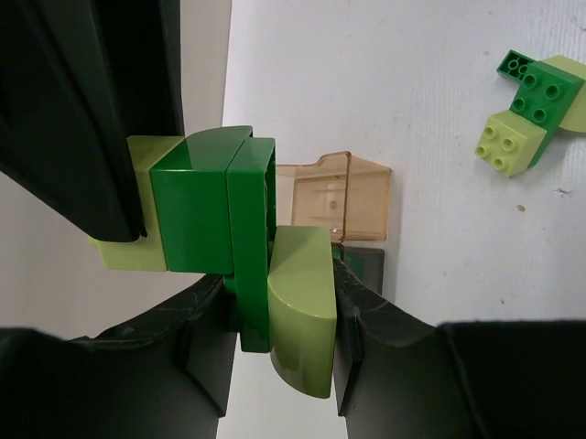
Prompt: How much is the distance from pixel (343, 220) to pixel (14, 197)? Give it in centimeters. No need to be exact. Digits only.
Response: 44

Prompt: Estimate the depth separation of pixel (192, 40) relative to pixel (148, 133). Give it in centimeters. No need to be exact. Digits only.
Response: 48

Prompt: Can you tell how far pixel (385, 70) is from the camera? Give it in centimeters. No need to be exact. Digits only.
Response: 36

Prompt: I'd like to know which is nearer the camera: pixel (356, 55) or pixel (14, 197).
Response: pixel (356, 55)

Prompt: Tell me the distance from the viewpoint to pixel (343, 220). Give it in centimeters. No need to be exact. Digits only.
Response: 31

Prompt: How far is pixel (367, 268) from where the picture was taken? Give it in centimeters. No need to be exact. Digits only.
Response: 33

Prompt: Kindly provide the distance between pixel (192, 40) and pixel (367, 268). Give it in centimeters. No need to be exact. Digits only.
Response: 50

Prompt: Give the 3D distance separating pixel (356, 55) and pixel (385, 70). Give it in centimeters. No need to be exact. Digits only.
Response: 5

